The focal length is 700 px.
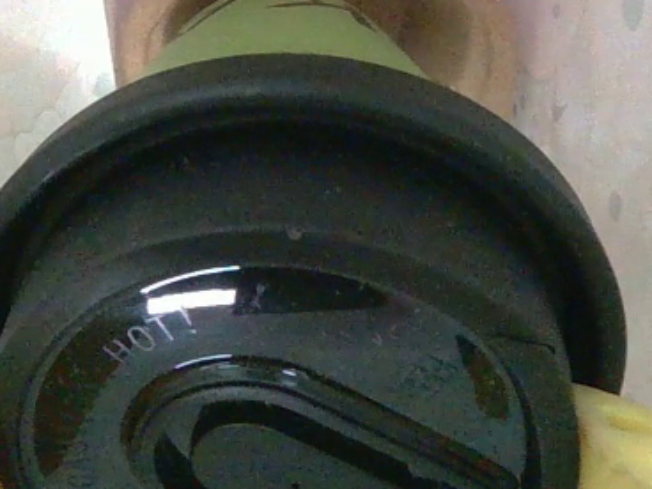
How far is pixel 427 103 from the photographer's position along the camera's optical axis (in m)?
0.07

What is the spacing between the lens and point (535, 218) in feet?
0.26

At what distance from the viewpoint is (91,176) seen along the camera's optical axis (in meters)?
0.08

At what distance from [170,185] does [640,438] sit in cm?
5.8

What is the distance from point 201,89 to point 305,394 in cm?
3.3

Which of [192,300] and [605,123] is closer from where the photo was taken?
[192,300]

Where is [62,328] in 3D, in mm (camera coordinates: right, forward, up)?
(-26, 69, -8)

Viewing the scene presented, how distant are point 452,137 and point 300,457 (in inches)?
1.49

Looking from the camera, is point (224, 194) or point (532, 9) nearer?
point (224, 194)

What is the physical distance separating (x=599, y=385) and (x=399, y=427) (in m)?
0.04

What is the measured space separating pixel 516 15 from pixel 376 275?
0.17 m

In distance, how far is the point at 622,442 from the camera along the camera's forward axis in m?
0.08

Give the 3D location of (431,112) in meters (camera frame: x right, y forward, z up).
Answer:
(0.011, 0.073, 0.014)

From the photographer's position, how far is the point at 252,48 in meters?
0.11

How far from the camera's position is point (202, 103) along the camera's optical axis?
0.231ft

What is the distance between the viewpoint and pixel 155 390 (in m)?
0.07

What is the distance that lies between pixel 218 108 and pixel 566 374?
0.05 m

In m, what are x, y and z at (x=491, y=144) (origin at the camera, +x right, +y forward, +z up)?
(0.017, 0.074, 0.011)

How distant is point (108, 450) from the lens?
0.08m

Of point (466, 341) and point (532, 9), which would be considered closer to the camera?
point (466, 341)

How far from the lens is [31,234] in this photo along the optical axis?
0.08 meters
